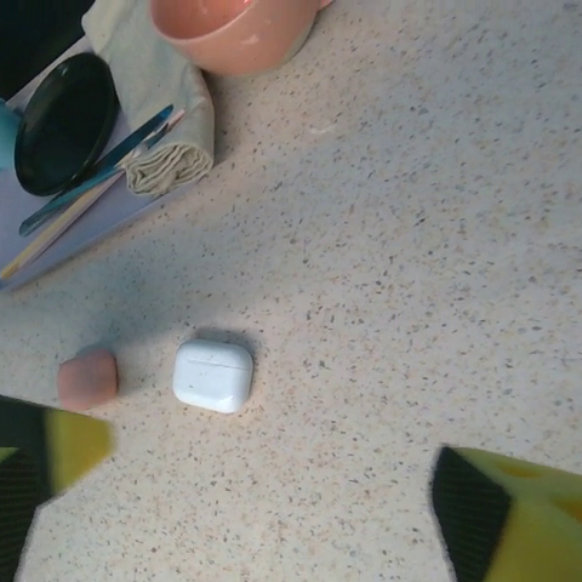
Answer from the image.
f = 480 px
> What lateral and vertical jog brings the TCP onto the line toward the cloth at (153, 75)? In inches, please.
left by 2.6, then up by 2.5
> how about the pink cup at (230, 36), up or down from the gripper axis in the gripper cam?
up
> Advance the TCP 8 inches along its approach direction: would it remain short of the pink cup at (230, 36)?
Yes.
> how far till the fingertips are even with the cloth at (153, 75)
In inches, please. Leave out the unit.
14.7
